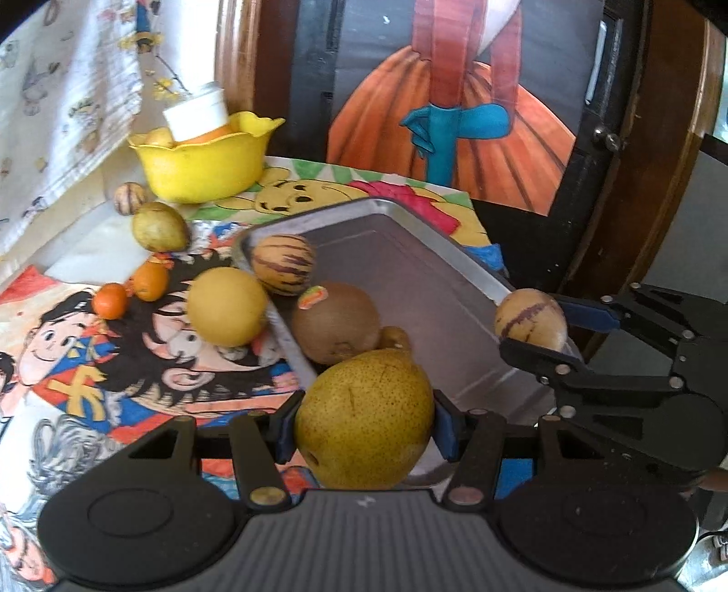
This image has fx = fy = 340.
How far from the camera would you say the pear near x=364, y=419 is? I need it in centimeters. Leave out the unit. 10.9
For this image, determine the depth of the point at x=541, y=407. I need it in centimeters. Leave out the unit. 20.3
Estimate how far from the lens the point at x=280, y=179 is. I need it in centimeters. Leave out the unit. 48.1
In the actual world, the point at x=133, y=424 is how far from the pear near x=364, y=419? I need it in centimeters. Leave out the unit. 16.2
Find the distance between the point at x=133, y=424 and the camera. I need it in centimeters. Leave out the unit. 16.8
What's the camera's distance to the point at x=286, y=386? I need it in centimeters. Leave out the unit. 21.5
